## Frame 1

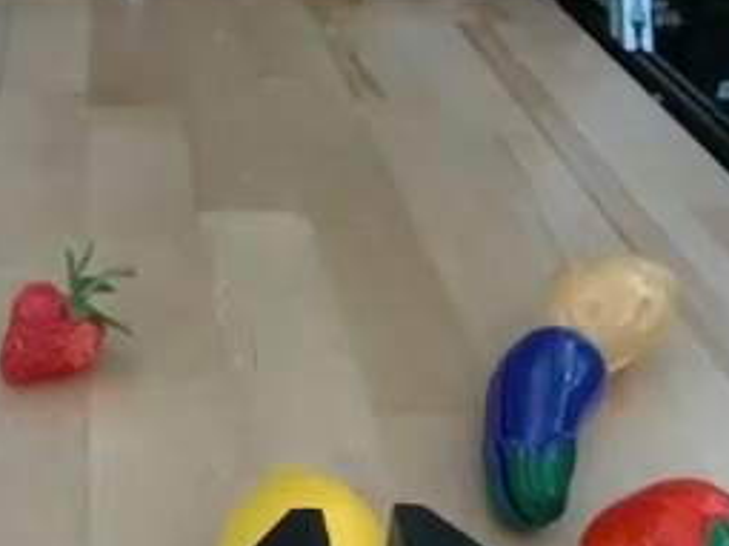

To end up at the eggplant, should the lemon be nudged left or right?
right
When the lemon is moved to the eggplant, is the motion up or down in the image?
up
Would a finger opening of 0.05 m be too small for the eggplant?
no
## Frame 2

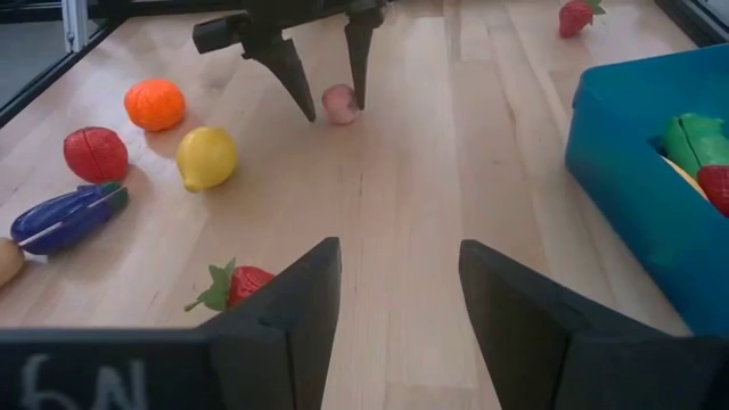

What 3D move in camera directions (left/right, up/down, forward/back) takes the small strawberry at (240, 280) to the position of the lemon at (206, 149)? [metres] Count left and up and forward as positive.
0.05, 0.08, 0.07
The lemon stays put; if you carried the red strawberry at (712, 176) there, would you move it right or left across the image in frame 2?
left
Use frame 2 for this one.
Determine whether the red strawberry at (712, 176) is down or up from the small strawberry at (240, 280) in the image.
up
